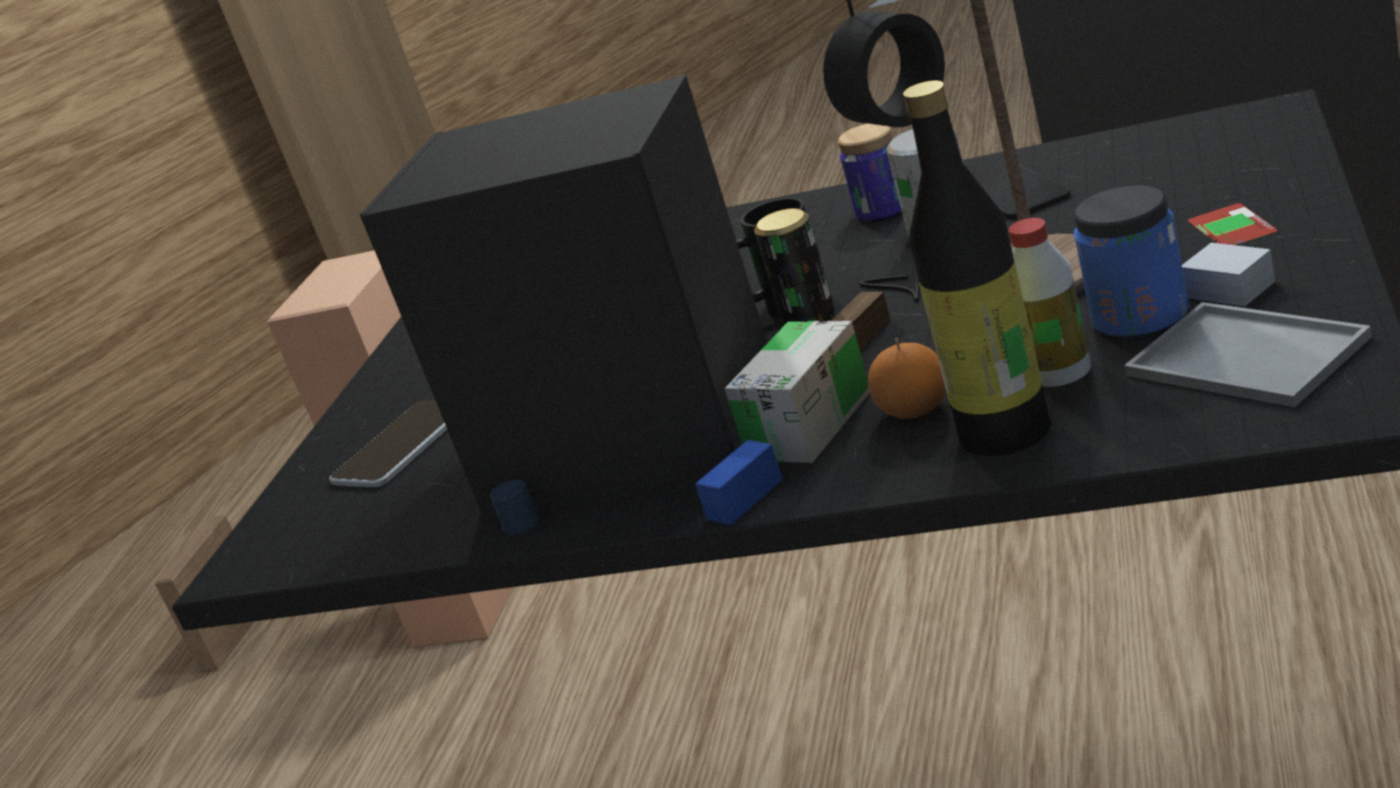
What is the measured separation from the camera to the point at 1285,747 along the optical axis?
6.856 feet

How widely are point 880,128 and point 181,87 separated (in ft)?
7.97

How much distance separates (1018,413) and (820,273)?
31.8 cm

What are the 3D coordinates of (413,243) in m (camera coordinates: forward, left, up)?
(1.371, 0.239, 0.126)

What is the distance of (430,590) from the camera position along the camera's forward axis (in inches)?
56.69

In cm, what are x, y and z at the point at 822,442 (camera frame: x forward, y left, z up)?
(141.4, -10.5, -4.2)

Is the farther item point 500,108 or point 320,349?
point 500,108

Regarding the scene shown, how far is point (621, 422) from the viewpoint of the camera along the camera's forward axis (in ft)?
4.66

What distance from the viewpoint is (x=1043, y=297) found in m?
1.36

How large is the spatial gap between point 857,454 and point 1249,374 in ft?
1.06

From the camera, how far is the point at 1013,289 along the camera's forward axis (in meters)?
1.27

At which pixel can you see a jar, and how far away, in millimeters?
(869, 172), 1807 millimeters

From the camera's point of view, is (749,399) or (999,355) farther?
(749,399)

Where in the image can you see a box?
(800,389)

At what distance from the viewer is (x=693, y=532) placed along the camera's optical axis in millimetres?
1356

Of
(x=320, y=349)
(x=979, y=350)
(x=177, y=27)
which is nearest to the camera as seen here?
(x=979, y=350)

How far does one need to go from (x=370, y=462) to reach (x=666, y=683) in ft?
3.51

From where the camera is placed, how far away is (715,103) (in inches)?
206.76

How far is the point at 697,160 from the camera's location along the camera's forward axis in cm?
145.3
